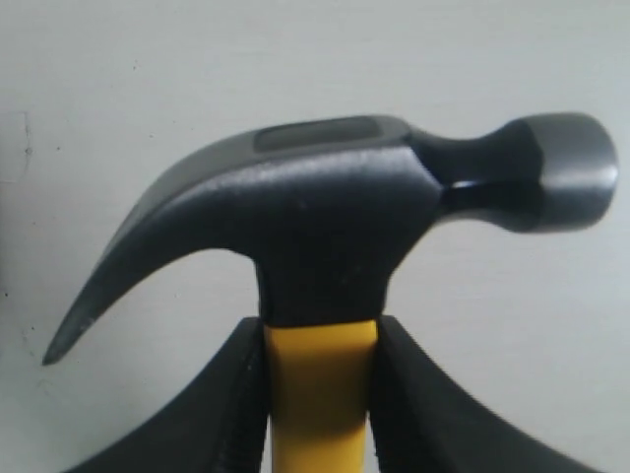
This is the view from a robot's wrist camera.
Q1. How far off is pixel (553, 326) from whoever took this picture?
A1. 21.7 centimetres

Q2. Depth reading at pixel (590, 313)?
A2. 21.7 centimetres

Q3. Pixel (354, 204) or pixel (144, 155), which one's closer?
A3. pixel (354, 204)

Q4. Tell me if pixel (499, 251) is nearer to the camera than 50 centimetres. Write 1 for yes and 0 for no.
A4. 1

